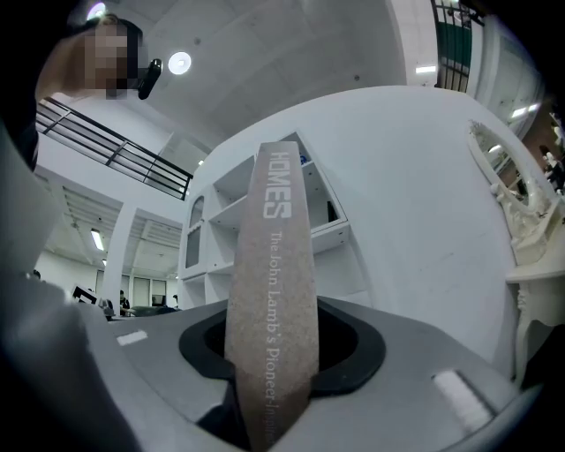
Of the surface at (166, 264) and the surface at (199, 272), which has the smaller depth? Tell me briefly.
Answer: The surface at (199, 272), by the look of it.
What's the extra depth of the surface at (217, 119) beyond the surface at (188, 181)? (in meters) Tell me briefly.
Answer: Estimated 0.49 m.
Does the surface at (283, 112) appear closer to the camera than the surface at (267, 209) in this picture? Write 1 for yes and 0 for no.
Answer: 0
